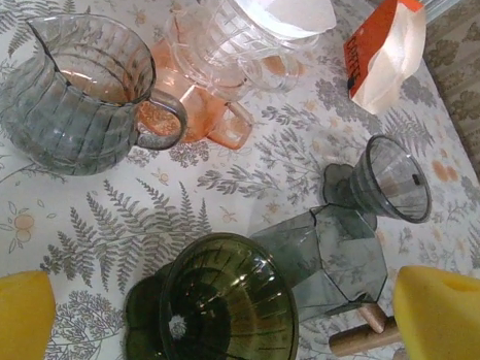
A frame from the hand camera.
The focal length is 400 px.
Explaining to a person looking back at the camera: is the green dripper at (228, 315) on their right or left relative to the grey funnel at (392, 182)?

Right

A vertical line starts at the photo's centre and slides sideways. To reach a side edge without ever crossing the grey faceted jar at (331, 257), which way should it slide, right or left?

Left

An arrow in the image starts at the grey funnel at (392, 182) and ends at the green dripper at (228, 315). Ignoring vertical movement, which way does it point, left or right?

Left

If the robot collected items in top-down order as shown in the photo, which of the green dripper at (228, 315) or the grey faceted jar at (331, 257) would be collected later?

The green dripper

If a depth map placed the grey faceted jar at (331, 257) at the distance where the grey funnel at (392, 182) really is, would the mapped distance for the grey faceted jar at (331, 257) be too low or too high?

Too high

